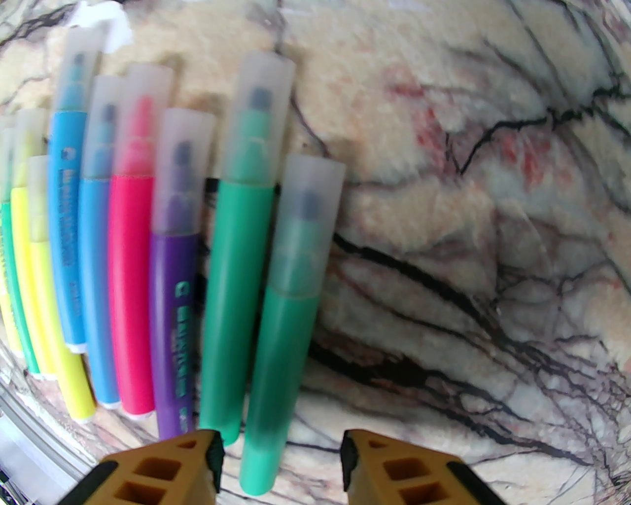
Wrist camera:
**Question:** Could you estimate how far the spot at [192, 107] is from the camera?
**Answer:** around 9 centimeters

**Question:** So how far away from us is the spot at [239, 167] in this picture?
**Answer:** around 8 centimeters

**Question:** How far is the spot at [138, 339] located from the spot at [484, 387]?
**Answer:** around 12 centimeters

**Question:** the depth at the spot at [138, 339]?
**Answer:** around 10 centimeters

